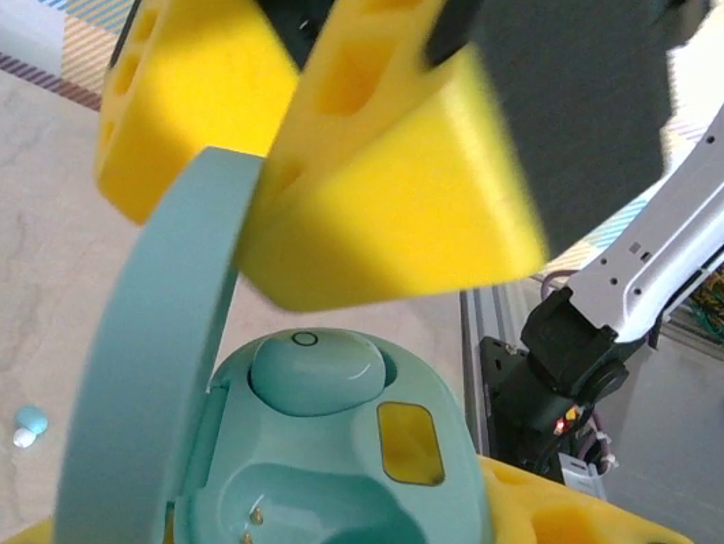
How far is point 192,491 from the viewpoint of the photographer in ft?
0.204

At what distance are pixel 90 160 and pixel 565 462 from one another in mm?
592

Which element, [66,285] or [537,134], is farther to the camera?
[66,285]

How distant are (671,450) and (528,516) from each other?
0.647 metres

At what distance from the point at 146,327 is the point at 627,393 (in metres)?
0.710

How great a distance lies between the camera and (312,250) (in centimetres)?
6.7

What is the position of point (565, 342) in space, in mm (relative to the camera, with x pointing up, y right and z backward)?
(-60, 171, -460)

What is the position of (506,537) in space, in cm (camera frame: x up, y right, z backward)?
(-3.2, 1.7, -6.4)

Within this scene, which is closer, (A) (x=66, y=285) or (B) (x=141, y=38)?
(B) (x=141, y=38)

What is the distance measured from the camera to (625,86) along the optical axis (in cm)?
7.0

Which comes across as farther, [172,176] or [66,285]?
[66,285]

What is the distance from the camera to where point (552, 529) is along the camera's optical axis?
0.230 ft

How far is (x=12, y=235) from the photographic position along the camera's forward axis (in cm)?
45.4

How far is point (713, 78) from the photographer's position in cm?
66.5

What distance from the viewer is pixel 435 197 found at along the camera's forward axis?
6.1 centimetres

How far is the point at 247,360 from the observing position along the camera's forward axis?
0.084 meters

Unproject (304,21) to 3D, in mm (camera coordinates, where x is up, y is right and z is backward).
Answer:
(62, -14, -133)

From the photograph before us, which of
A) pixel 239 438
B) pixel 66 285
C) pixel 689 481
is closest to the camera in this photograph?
pixel 239 438

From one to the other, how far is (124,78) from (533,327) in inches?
16.87

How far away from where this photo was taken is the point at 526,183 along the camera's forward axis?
64mm

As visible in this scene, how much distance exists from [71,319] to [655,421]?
63.0 centimetres

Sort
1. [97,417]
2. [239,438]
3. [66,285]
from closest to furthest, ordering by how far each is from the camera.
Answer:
[97,417], [239,438], [66,285]

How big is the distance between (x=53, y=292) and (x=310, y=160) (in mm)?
439
